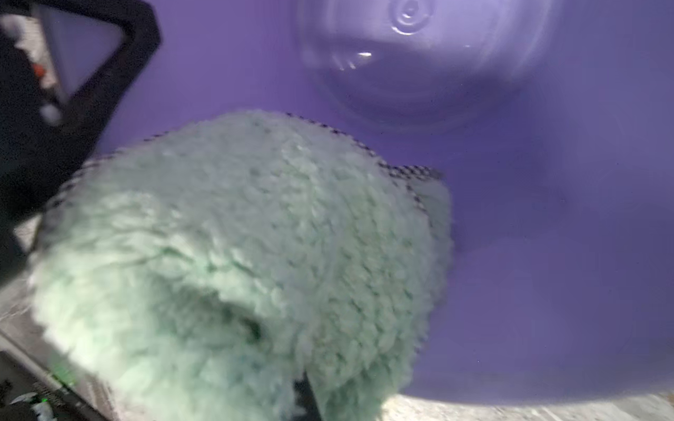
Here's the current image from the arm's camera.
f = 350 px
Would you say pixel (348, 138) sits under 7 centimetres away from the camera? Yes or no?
no

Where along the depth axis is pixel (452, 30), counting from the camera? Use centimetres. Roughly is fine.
19 centimetres

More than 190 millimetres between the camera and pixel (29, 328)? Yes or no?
yes

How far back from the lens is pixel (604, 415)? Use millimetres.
223 millimetres

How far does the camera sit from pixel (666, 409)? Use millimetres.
217 millimetres

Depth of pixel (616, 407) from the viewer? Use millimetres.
222 millimetres

